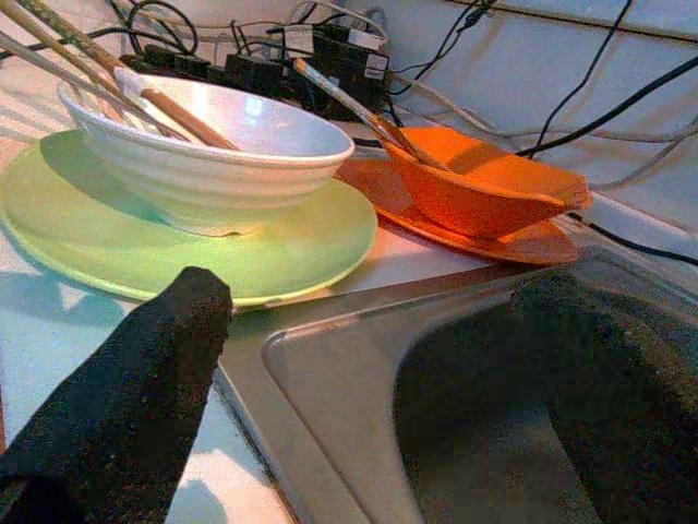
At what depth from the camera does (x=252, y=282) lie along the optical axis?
0.708ft

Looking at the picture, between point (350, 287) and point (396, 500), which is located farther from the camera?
point (350, 287)

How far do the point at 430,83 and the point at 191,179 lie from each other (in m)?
0.533

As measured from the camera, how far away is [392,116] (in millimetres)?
662

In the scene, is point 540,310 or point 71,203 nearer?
point 540,310

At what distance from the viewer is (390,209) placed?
37.3 cm

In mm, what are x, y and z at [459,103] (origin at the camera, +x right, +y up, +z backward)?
(155, 213, -603)

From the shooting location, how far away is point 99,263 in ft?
0.661

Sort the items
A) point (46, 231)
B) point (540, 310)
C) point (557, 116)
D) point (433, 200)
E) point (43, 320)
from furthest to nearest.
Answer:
point (557, 116) > point (433, 200) > point (46, 231) > point (43, 320) > point (540, 310)

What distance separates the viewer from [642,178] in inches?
17.55

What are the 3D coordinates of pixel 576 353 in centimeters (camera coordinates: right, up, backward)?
(4.2, -1.7, -8.0)

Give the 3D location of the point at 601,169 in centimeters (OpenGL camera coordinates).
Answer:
(27.7, 9.6, -47.4)

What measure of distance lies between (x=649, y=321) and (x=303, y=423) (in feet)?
1.096

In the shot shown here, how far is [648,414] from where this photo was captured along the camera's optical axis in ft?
0.215

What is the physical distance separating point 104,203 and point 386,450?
20.3 centimetres

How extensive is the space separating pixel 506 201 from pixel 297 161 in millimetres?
166

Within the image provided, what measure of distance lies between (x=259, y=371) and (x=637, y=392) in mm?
137

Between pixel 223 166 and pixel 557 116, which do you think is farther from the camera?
pixel 557 116

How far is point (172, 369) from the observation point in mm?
69

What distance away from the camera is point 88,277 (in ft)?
0.579

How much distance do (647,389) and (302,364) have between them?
0.140m

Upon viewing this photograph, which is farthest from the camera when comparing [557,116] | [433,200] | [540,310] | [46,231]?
[557,116]

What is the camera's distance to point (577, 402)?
79mm
